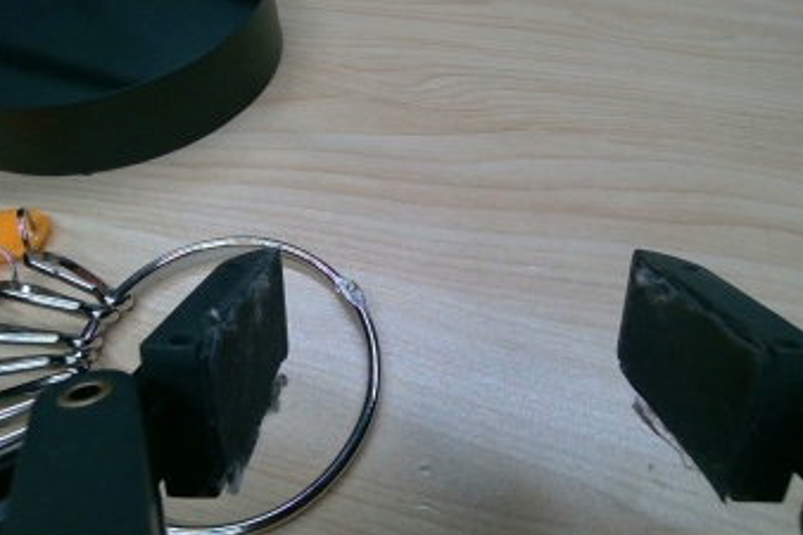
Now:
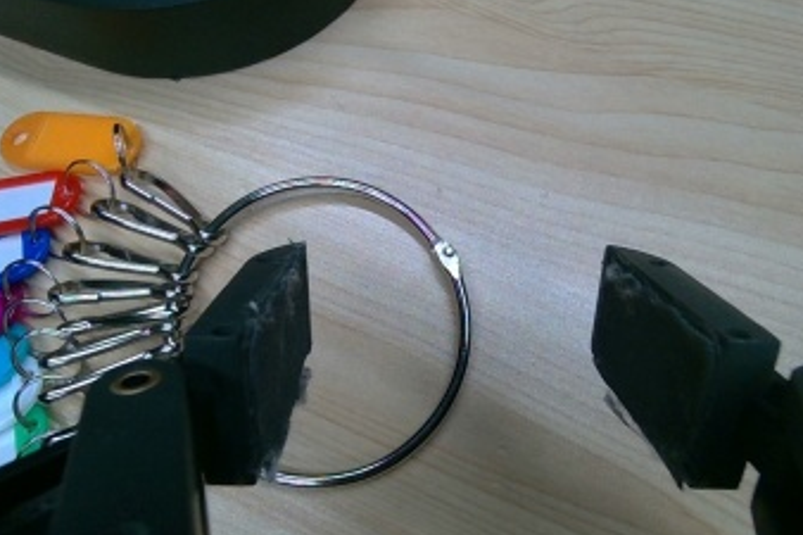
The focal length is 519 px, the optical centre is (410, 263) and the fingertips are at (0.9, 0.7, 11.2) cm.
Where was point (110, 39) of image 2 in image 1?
[19, 138]
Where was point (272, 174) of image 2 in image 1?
[179, 243]
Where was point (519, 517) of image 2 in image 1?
out of view
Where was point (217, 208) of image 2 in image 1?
[123, 277]
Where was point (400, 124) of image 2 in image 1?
[301, 189]
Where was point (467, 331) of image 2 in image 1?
[376, 360]
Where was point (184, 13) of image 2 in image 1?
[91, 106]
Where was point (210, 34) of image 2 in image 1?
[118, 126]
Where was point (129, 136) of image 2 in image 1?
[35, 223]
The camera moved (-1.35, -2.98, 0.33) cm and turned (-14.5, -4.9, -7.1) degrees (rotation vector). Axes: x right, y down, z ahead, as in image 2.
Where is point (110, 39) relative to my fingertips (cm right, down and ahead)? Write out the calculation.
Same point in image 1: (19, 138)
Lens distortion: small
With the camera's turn undone = (19, 138) rotated by (14.5, 4.9, 7.1) degrees = (74, -50)
Disparity in y = -50 - 39 = -89 px
Pixels from centre = -50 - 263 = -313 px
Depth = (focal length * move down - pixels from centre * move ahead) / disparity = (519 * (-2.98) - (-313) * 0.33) / (-89) = (-1546.62 - (-103.29)) / (-89) = -1443.33 / (-89) = 16.2 cm
Right of the camera = (x - centre x) * depth / focal length = (110 - 410) * 16.2 / 519 = -9.4 cm
Down from the camera = (y - centre y) * depth / focal length = (39 - 263) * 16.2 / 519 = -7.0 cm
Offset = (right, down, depth) - fingertips = (-9.4, -7.0, 16.2) - (0.9, 0.7, 11.2) = (-10.3, -7.7, 5.0) cm
Would the fingertips close on that exact spot? no
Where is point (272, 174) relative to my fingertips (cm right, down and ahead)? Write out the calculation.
Same point in image 1: (179, 243)
Lens distortion: small
With the camera's turn undone = (179, 243) rotated by (14.5, 4.9, 7.1) degrees = (233, 84)
Disparity in y = 84 - 174 = -90 px
Pixels from centre = 84 - 263 = -179 px
Depth = (focal length * move down - pixels from centre * move ahead) / disparity = (519 * (-2.98) - (-179) * 0.33) / (-90) = (-1546.62 - (-59.07)) / (-90) = -1487.55 / (-90) = 16.5 cm
Right of the camera = (x - centre x) * depth / focal length = (272 - 410) * 16.5 / 519 = -4.4 cm
Down from the camera = (y - centre y) * depth / focal length = (174 - 263) * 16.5 / 519 = -2.8 cm
Offset = (right, down, depth) - fingertips = (-4.4, -2.8, 16.5) - (0.9, 0.7, 11.2) = (-5.3, -3.5, 5.3) cm
Would the fingertips close on that exact spot? no
